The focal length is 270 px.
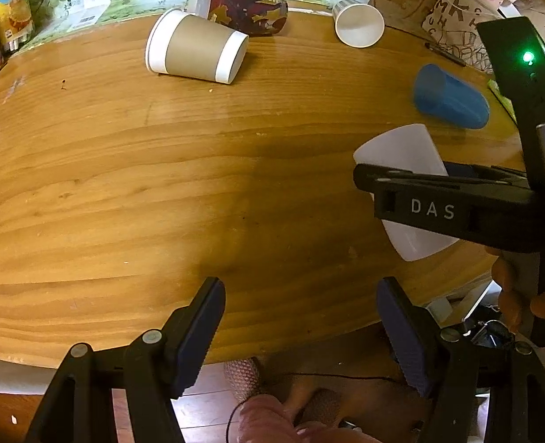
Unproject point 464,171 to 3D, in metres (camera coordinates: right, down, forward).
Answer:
(0.143, -0.037, 0.165)

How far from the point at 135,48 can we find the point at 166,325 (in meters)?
0.327

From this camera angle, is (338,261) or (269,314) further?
(338,261)

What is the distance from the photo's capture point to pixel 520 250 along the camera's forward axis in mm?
69

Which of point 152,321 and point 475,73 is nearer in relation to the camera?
point 152,321

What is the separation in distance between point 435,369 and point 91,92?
1.106 feet

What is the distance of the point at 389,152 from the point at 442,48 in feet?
1.649

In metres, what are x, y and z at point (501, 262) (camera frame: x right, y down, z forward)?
(0.124, 0.024, 0.108)

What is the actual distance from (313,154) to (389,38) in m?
0.354

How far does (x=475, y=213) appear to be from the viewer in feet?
0.275

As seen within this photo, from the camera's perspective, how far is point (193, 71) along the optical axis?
21.4 centimetres

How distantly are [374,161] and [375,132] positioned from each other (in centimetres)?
9.2

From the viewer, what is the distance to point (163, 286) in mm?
163

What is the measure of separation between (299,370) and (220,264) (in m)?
0.790

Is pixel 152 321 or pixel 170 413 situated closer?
pixel 170 413

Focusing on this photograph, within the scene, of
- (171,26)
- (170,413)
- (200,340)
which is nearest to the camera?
(170,413)

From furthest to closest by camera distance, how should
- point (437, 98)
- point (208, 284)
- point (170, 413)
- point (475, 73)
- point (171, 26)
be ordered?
point (475, 73) > point (437, 98) > point (171, 26) > point (208, 284) > point (170, 413)

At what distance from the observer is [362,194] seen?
8.52 inches

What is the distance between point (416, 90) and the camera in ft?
0.936

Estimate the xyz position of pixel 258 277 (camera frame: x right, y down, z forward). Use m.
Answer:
(-0.010, 0.037, 0.176)

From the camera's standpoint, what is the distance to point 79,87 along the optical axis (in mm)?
218

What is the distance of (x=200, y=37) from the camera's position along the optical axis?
19.3 centimetres

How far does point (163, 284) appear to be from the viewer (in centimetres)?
16.3
